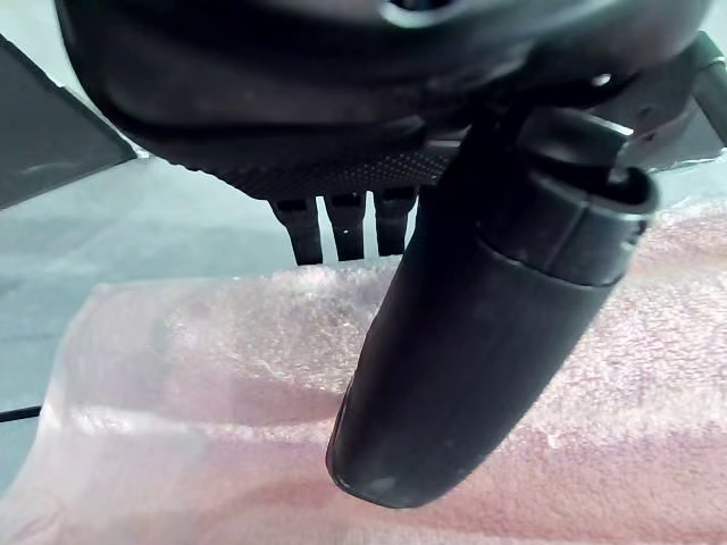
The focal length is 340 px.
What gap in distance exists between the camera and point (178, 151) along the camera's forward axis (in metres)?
0.062

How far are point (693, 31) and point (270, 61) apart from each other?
6.0cm

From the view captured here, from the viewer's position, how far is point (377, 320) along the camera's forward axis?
6.7 cm

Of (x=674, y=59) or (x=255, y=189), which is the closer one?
(x=674, y=59)

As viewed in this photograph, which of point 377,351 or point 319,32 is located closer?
point 319,32

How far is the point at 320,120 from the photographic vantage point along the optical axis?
5.6cm

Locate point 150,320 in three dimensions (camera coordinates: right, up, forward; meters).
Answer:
(-0.119, -0.017, 0.176)

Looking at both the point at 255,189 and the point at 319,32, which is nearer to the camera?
the point at 319,32

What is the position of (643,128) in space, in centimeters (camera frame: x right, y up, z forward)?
(4.0, 2.4, 5.2)

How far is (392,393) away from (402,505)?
35 millimetres

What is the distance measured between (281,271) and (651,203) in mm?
143

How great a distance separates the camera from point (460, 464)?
0.233 feet

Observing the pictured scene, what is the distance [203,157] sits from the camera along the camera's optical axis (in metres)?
0.064

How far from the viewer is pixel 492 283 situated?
0.051 metres

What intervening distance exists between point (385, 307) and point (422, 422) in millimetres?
22

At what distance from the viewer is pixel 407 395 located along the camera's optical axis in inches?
2.43

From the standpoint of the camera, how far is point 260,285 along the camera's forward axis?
6.51 inches

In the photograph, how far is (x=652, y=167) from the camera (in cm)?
7.0

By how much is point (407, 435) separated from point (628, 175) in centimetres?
5.7

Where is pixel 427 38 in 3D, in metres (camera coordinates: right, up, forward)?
(0.006, 0.034, 0.046)

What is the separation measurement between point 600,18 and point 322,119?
41 mm
